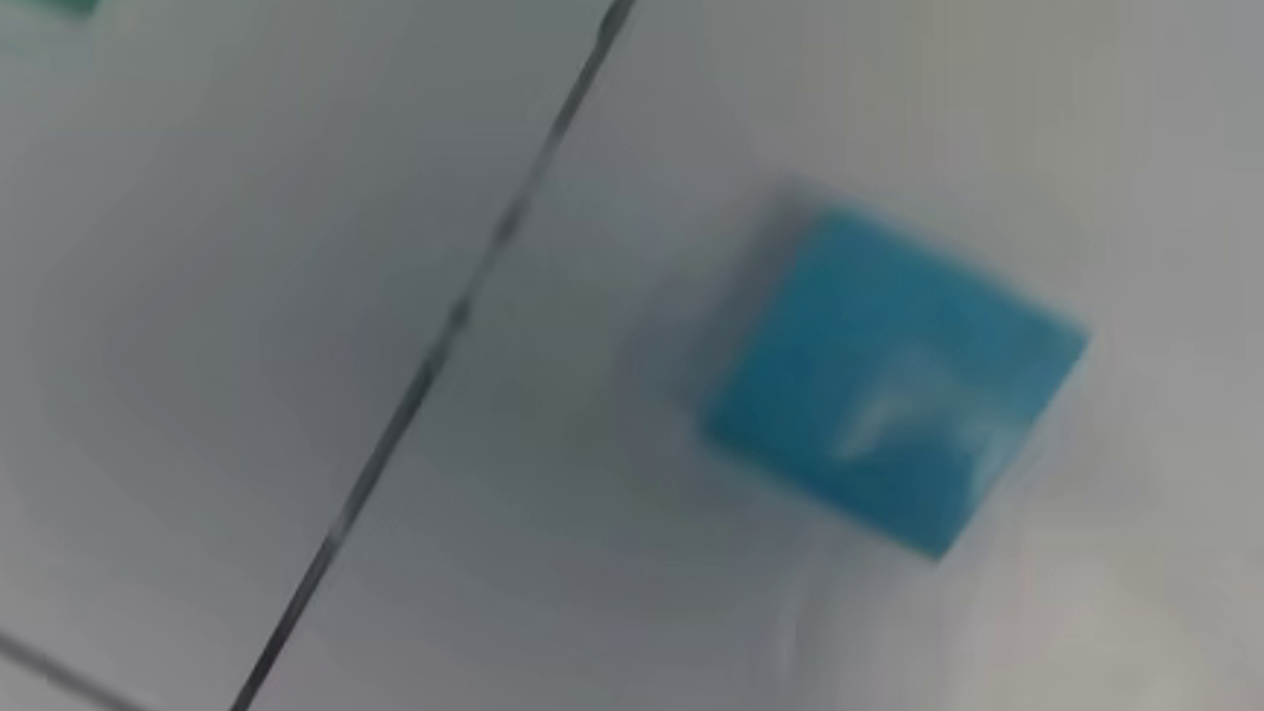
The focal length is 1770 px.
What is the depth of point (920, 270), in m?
0.246
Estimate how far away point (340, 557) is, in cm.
30.1
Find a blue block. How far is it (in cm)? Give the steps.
Location: (896, 378)
Opposite edges: (759, 308), (1011, 456)
Size in pixels = sqrt((1011 - 759)**2 + (456 - 308)**2) = 292 px
Physical size ~ 4.2 cm
Depth = focal length * physical size / size in pixels = 1770 * 4.2 / 292 = 25.5 cm
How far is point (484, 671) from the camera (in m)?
0.302
